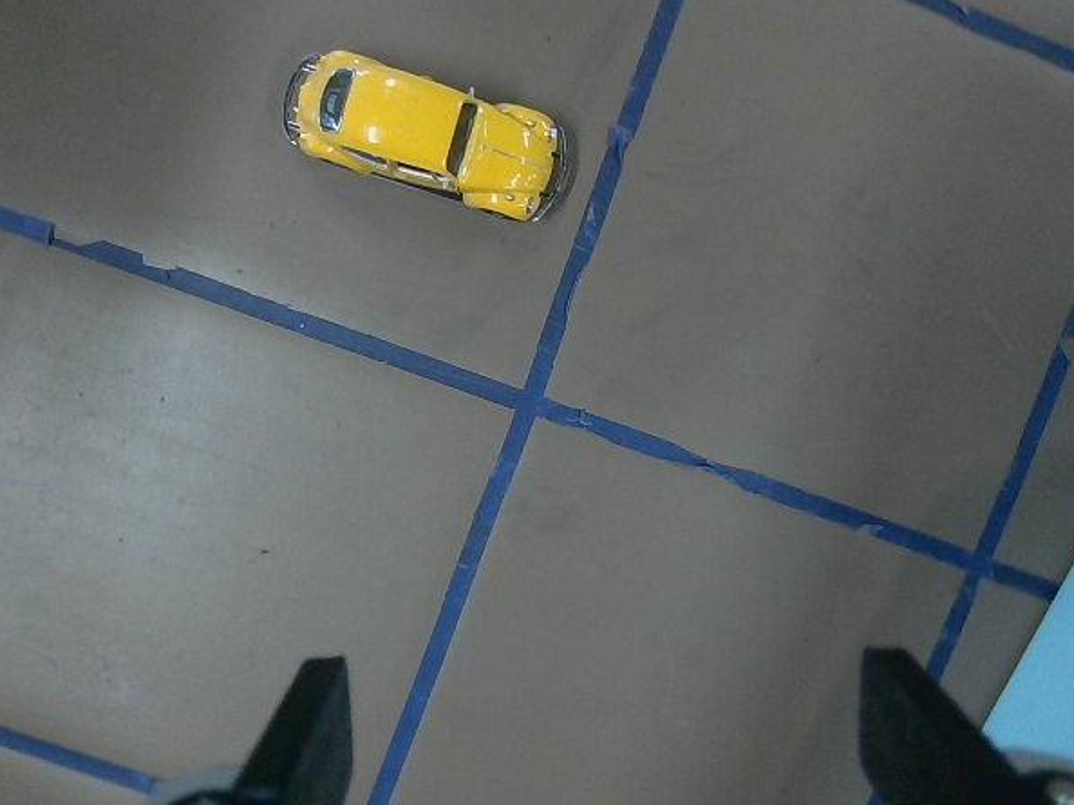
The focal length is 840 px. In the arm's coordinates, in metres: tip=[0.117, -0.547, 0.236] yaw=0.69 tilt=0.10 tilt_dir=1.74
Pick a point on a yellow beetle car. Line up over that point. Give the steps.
Yellow beetle car: at (362, 116)
Spot straight below the gripper: (539, 478)
Gap right in the picture: about -0.072 m
Gap up in the picture: about 0.162 m
Picture right, in the arm's axes = (cos(yaw), sin(yaw)) = (cos(0.69), sin(0.69)) = (0.771, 0.637)
Picture up, in the arm's axes = (-sin(yaw), cos(yaw)) = (-0.637, 0.771)
Move = gap right * picture right + gap up * picture up = -0.072 * (0.771, 0.637) + 0.162 * (-0.637, 0.771) = (-0.159, 0.079) m
New position = tip + move = (0.117, -0.547) + (-0.159, 0.079) = (-0.042, -0.468) m
Length of the move = sqrt((-0.159)^2 + 0.079^2) = 0.178 m
Already lined up (within 0.02 m)? 0.178 >= 0.02, so no
